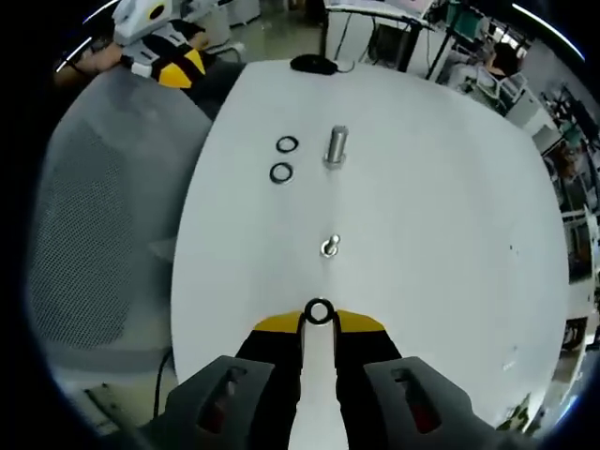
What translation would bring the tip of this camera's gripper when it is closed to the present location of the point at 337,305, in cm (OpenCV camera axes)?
(1.7, 4.1, 9.2)

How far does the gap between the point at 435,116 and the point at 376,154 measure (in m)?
0.22

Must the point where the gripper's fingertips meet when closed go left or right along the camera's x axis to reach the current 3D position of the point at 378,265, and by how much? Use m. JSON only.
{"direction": "right", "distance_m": 0.070}

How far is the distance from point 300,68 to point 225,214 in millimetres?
372

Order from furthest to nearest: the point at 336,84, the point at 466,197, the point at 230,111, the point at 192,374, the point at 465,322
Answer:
the point at 336,84 > the point at 230,111 > the point at 466,197 > the point at 465,322 > the point at 192,374

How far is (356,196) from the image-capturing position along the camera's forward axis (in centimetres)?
26.3

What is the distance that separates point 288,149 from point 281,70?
27.0 cm

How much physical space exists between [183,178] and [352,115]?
316mm

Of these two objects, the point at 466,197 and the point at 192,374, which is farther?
the point at 466,197

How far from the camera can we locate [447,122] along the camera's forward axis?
1.095 ft

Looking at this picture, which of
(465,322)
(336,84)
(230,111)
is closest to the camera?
(465,322)

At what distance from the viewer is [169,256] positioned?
9.66 inches

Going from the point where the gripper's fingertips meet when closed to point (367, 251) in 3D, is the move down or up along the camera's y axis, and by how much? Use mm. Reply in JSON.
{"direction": "up", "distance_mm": 21}

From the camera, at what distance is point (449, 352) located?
0.643ft

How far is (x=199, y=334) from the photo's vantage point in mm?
199

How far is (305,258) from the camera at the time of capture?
236 millimetres

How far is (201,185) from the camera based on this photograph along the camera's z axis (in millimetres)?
264

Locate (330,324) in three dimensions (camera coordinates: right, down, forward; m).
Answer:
(0.020, 0.119, 0.212)

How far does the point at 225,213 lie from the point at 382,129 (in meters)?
0.29

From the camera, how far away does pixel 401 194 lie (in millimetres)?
267

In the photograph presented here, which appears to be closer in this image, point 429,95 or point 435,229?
point 435,229

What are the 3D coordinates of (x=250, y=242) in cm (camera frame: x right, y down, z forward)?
(-7.8, 2.3, 24.0)

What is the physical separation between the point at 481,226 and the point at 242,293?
394 millimetres

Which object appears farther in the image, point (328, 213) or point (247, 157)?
point (247, 157)

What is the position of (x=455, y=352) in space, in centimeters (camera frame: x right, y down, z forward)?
(21.6, 19.5, 19.5)

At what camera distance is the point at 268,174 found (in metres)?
0.27

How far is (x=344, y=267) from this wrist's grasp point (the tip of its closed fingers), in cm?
11.0
